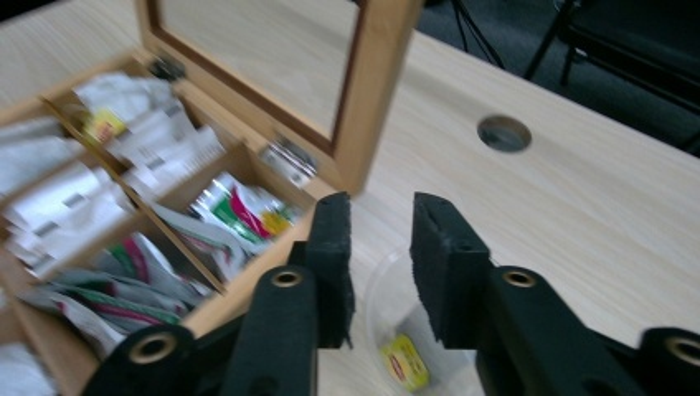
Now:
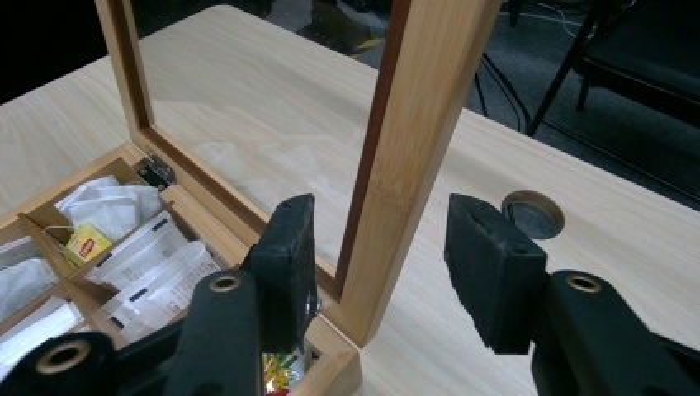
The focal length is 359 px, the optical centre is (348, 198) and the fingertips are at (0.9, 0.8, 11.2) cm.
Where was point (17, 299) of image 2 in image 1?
[44, 164]
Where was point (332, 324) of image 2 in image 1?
[326, 183]
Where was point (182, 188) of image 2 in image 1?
[191, 84]
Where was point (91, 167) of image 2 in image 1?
[103, 63]
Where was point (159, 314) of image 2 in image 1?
[172, 183]
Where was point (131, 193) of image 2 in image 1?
[144, 86]
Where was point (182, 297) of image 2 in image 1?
[193, 172]
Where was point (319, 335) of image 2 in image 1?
[314, 188]
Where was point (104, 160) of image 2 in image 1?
[116, 58]
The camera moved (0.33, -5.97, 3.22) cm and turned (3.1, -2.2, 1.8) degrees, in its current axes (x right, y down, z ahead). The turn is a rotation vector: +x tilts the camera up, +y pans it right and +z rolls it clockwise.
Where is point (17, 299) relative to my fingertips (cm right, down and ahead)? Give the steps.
In image 1: (44, 164)
Lens distortion: small
Without the rotation = (44, 164) rotated by (-3.1, 2.2, -1.8) degrees = (67, 193)
Disparity in y = 193 - 299 = -106 px
Pixels from centre = 193 - 198 = -5 px
Depth = (focal length * move down - pixels from centre * move ahead) / disparity = (359 * (-5.97) - (-5) * 3.22) / (-106) = (-2143.23 - (-16.1)) / (-106) = -2127.13 / (-106) = 20.1 cm
Right of the camera: about -18.7 cm
Down from the camera: about 5.7 cm
Offset = (right, down, depth) - fingertips = (-18.7, 5.7, 20.1) - (0.9, 0.8, 11.2) = (-19.6, 4.9, 8.9) cm
If I closed now, would that point be between the fingertips? no
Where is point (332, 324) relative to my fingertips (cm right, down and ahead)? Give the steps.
In image 1: (326, 183)
Lens distortion: small
Without the rotation = (326, 183) rotated by (-3.1, 2.2, -1.8) degrees = (340, 203)
Disparity in y = 203 - 324 = -121 px
Pixels from centre = 203 - 198 = 5 px
Depth = (focal length * move down - pixels from centre * move ahead) / disparity = (359 * (-5.97) - 5 * 3.22) / (-121) = (-2143.23 - 16.1) / (-121) = -2159.33 / (-121) = 17.8 cm
Right of the camera = (x - centre x) * depth / focal length = (332 - 348) * 17.8 / 359 = -0.8 cm
Down from the camera = (y - centre y) * depth / focal length = (324 - 198) * 17.8 / 359 = 6.2 cm
Offset = (right, down, depth) - fingertips = (-0.8, 6.2, 17.8) - (0.9, 0.8, 11.2) = (-1.7, 5.4, 6.6) cm
If I closed now, would that point be between the fingertips? no
